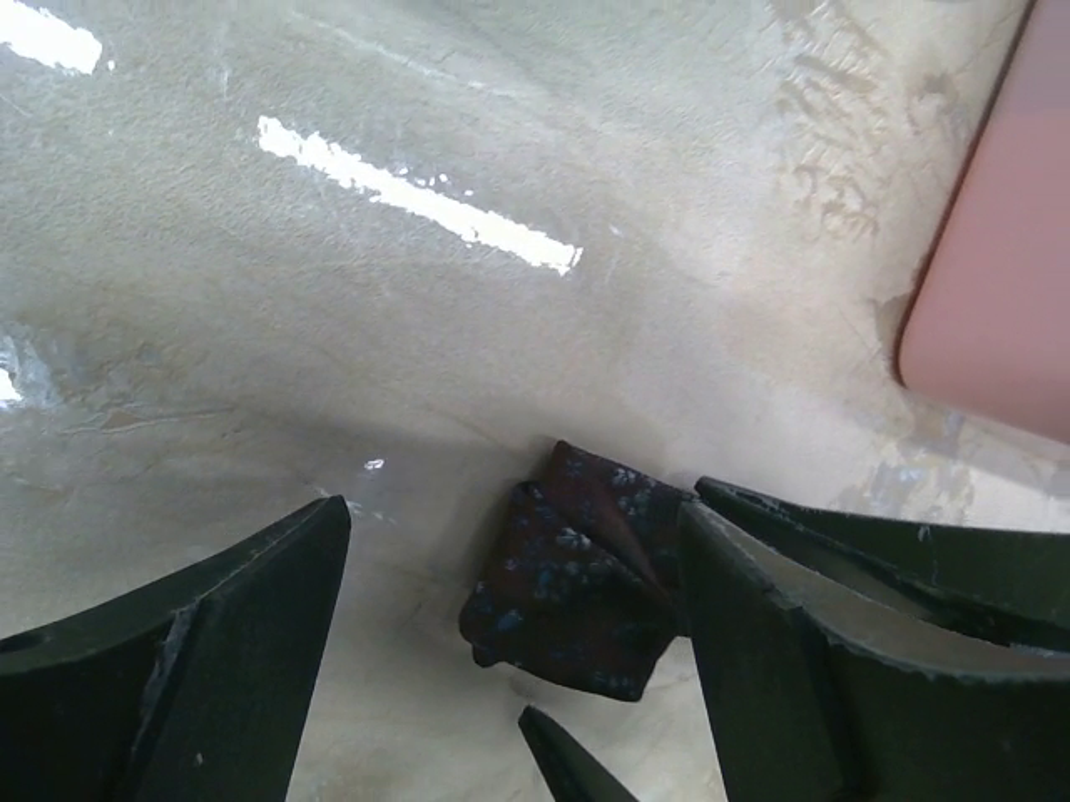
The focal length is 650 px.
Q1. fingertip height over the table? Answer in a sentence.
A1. The tips are 3.6 cm up.

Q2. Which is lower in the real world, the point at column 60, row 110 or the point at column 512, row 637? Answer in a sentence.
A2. It's the point at column 60, row 110.

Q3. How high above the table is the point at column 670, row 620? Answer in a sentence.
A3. It's 3.4 cm up.

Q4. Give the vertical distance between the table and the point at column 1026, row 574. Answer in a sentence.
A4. Its height is 10.5 cm.

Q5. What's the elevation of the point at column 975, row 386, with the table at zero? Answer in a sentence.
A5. It's 3.6 cm up.

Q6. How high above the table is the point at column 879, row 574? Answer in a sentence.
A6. Its height is 7.8 cm.

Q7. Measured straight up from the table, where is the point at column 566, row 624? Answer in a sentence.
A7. Its height is 2.9 cm.

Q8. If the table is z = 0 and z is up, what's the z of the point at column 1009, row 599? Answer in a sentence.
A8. Its height is 10.5 cm.

